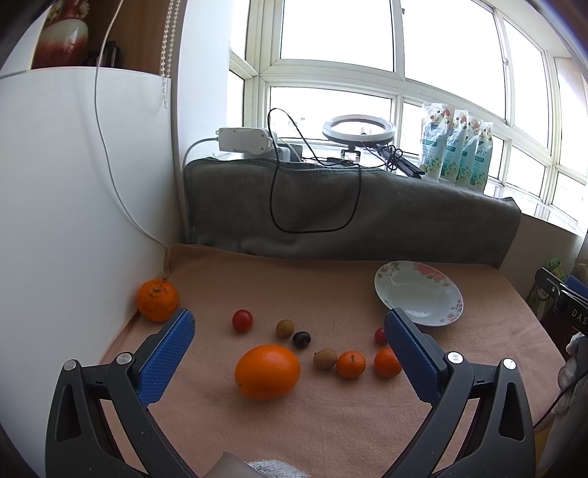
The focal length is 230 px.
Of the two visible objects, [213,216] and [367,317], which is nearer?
[367,317]

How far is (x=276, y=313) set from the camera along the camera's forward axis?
0.34m

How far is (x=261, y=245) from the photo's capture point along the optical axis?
454 millimetres

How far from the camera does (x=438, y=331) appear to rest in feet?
0.96

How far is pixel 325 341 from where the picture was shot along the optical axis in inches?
11.68

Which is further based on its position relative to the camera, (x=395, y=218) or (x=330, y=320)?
(x=395, y=218)

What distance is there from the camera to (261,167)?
0.40 m

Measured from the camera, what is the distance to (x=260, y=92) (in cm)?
92.9

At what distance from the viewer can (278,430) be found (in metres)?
0.18

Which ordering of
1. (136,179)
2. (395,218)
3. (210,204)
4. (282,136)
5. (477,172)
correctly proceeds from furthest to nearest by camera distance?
(282,136) > (477,172) > (210,204) > (395,218) > (136,179)

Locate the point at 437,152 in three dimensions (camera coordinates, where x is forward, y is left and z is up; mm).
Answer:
(487, -405, 252)

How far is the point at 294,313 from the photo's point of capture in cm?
34.3

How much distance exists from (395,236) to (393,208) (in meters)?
0.06

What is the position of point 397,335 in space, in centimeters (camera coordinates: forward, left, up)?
(8.9, -4.9, -4.2)

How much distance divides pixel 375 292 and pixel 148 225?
16.73 inches

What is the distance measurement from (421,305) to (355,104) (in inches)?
41.23

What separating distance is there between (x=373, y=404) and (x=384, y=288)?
211 mm

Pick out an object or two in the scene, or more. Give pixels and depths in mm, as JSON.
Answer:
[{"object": "bench", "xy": [331, 423], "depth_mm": 186}]
